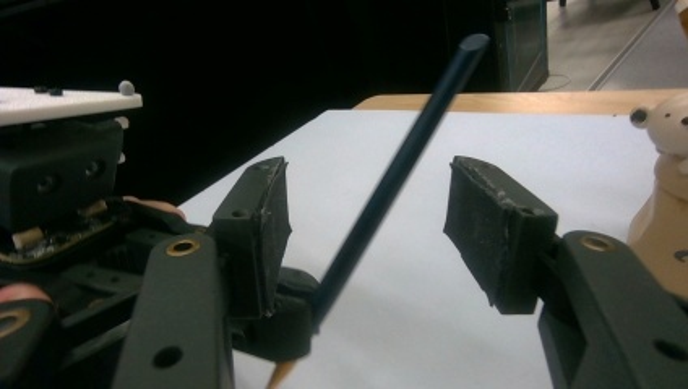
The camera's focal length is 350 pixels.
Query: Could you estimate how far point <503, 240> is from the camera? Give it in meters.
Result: 0.08 m.
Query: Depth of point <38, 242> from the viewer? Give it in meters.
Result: 0.13 m.
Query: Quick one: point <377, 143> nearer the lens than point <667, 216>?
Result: No.
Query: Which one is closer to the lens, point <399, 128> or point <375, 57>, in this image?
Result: Point <399, 128>.
